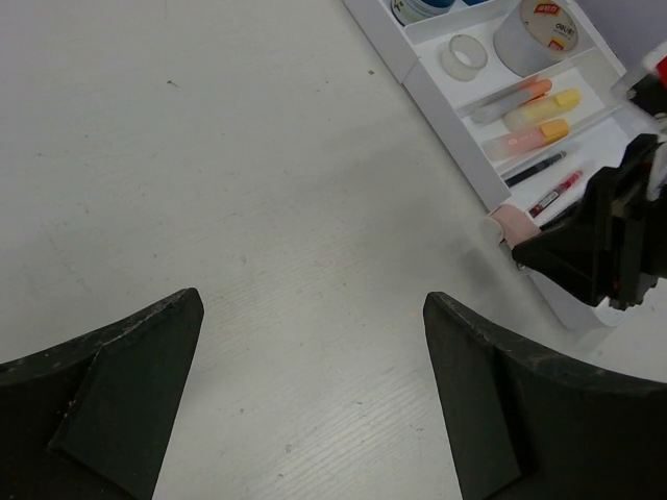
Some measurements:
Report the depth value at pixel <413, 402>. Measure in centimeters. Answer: 34.4 cm.
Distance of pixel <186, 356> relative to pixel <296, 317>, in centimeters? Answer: 20.3 cm.
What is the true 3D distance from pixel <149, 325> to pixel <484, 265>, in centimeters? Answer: 35.7 cm.
